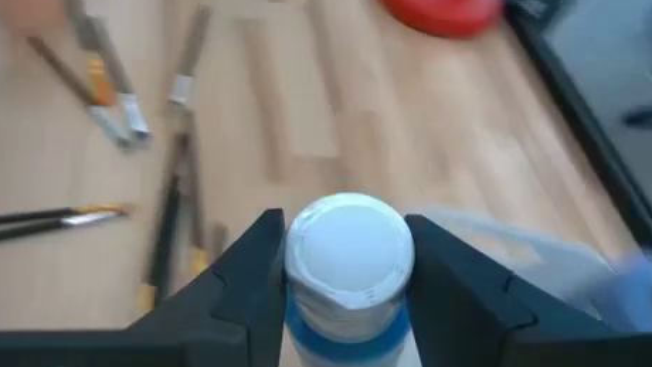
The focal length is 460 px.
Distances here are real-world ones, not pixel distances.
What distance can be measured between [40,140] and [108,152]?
0.050 m

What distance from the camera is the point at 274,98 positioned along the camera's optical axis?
0.407 m

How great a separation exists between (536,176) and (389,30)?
21.4 centimetres

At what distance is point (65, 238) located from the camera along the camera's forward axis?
0.300 metres

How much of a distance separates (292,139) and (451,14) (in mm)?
244

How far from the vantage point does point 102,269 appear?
29.4 centimetres

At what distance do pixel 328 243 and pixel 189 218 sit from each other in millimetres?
253

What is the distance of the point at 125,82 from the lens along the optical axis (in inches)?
14.94

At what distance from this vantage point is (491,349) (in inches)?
2.54

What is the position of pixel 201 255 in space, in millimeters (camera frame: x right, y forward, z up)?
(-86, 314, -50)

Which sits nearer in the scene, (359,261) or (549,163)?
(359,261)

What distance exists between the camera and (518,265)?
0.369 m

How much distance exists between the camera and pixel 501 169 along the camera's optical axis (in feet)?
1.381

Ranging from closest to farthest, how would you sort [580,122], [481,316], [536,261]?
[481,316] < [536,261] < [580,122]

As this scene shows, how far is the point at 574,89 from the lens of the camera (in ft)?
1.582

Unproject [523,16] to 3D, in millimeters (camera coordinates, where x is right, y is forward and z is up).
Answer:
(230, 539, 195)

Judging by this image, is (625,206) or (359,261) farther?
(625,206)

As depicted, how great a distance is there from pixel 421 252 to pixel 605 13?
8.829 ft

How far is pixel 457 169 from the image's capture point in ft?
1.343

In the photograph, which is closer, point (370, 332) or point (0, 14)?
point (370, 332)

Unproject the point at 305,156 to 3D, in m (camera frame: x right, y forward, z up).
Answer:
(-0.017, 0.381, 0.022)

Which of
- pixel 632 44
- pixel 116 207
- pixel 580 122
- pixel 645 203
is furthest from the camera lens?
pixel 632 44
